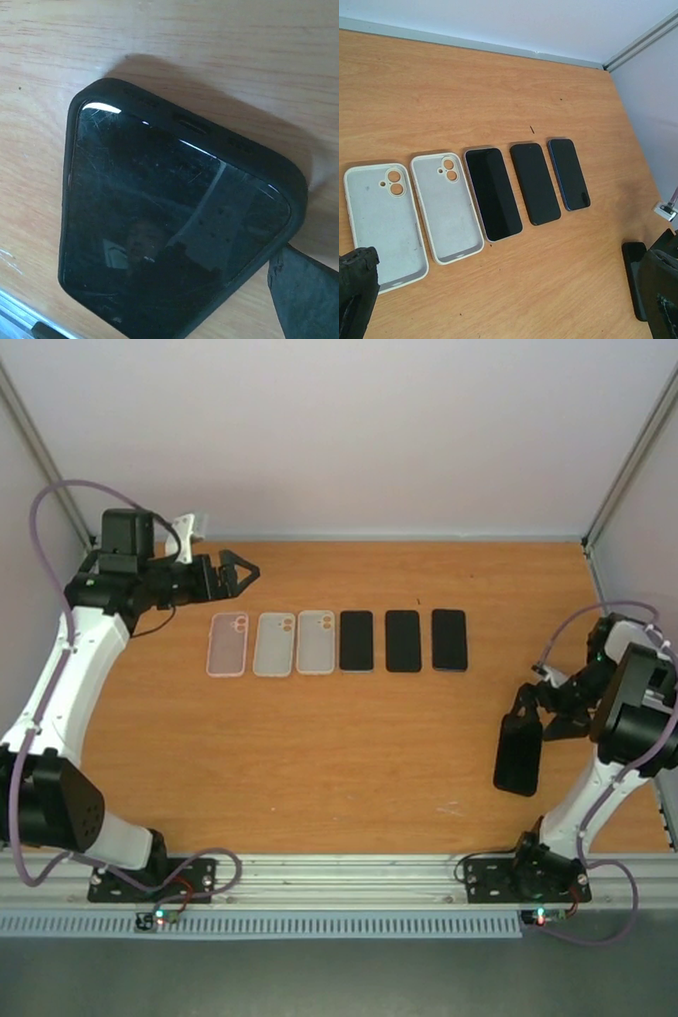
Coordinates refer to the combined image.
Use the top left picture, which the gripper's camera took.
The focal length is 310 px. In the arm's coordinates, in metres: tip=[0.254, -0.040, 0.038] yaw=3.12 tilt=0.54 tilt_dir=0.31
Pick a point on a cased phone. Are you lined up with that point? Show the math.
Cased phone: at (175, 230)
Going straight down, the gripper lands at: (151, 230)
Error right in the image ≈ 0.009 m
Error up in the image ≈ 0.004 m
Image right, in the arm's axes = (cos(yaw), sin(yaw)) = (cos(3.12), sin(3.12)) = (-1.000, 0.022)
Image up, in the arm's axes = (-sin(yaw), cos(yaw)) = (-0.022, -1.000)
Move = error right × image right + error up × image up = 0.009 × (-1.000, 0.022) + 0.004 × (-0.022, -1.000) = (-0.009, -0.004) m
Target = tip + move = (0.254, -0.040) + (-0.009, -0.004) = (0.245, -0.044) m
Distance to move = √((-0.009)² + (-0.004)²) = 0.010 m
Lined up (within 0.02 m)? 0.010 < 0.02, so yes
